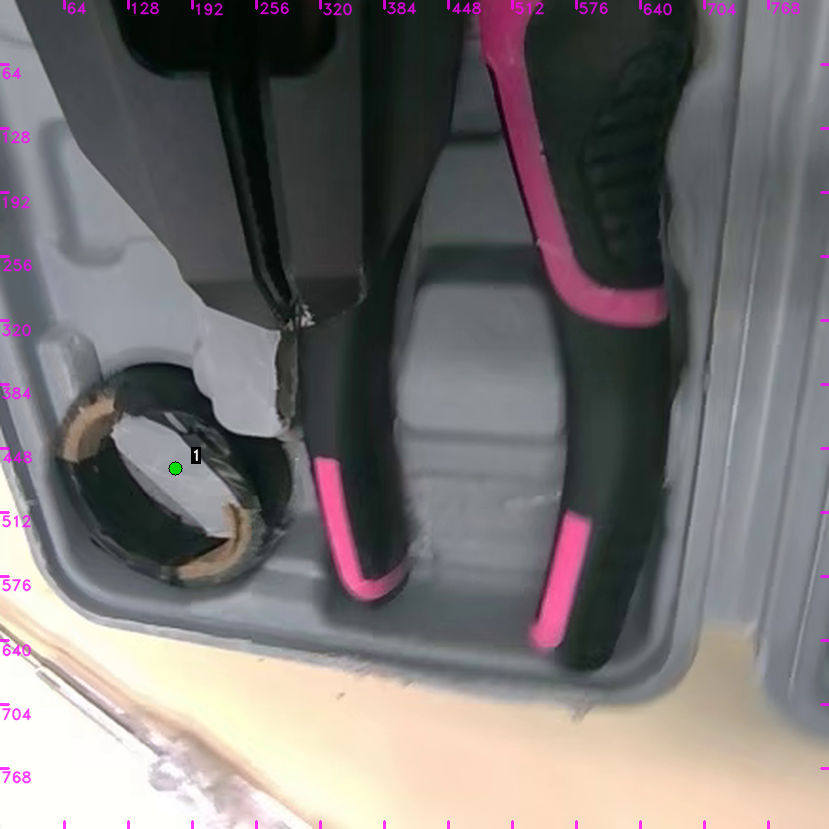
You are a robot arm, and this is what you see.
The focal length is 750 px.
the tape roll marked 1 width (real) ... 4.5 centimeters
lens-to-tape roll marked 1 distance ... 13.8 centimeters
